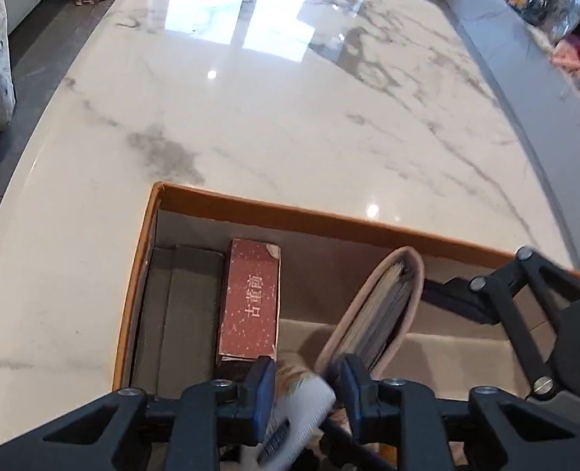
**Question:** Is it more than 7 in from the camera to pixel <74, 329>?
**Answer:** Yep.

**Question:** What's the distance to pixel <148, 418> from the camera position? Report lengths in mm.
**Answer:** Around 85 mm.

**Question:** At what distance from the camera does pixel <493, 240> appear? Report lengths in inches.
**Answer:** Around 15.5 in.

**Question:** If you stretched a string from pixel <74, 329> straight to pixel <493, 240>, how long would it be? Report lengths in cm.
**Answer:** Around 38.2 cm.

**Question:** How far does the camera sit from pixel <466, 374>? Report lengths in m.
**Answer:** Around 0.293 m.

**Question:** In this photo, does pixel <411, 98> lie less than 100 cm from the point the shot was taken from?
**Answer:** Yep.

